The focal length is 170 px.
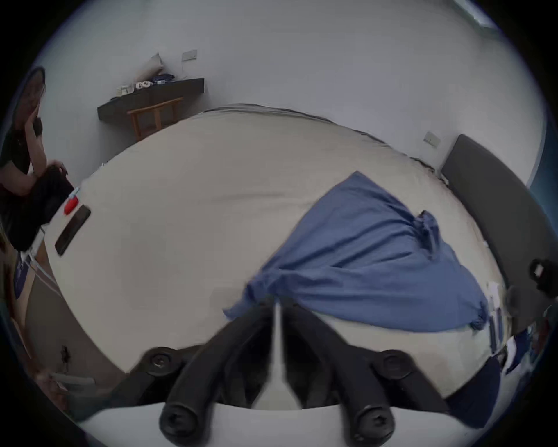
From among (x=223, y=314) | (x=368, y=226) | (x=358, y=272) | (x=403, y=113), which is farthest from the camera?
(x=403, y=113)

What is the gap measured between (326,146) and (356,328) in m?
0.647

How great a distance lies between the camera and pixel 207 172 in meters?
0.366

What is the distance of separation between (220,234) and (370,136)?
1369mm

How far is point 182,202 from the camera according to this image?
28.8 centimetres

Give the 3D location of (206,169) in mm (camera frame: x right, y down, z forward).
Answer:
(-182, -137, 374)

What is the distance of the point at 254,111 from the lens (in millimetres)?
930

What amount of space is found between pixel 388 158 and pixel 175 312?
3.519ft

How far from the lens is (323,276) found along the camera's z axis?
0.204m

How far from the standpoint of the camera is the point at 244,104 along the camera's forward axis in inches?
43.49

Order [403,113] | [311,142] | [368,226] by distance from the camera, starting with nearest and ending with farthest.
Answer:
[368,226] → [311,142] → [403,113]

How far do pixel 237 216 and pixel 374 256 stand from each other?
0.256 m

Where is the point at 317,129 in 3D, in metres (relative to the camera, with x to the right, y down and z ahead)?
(0.215, -0.537, 0.823)

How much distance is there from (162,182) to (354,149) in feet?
2.567

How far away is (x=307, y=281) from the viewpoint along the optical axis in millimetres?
198

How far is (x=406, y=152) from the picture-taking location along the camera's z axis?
3.489ft

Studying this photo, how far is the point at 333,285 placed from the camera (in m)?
0.204

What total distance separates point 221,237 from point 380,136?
1.425 m

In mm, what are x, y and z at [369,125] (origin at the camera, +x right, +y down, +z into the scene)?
(711, -777, 1033)

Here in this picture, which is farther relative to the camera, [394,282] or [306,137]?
[306,137]

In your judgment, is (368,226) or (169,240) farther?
(368,226)

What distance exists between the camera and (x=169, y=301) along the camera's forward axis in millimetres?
169

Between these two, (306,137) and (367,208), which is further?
(306,137)
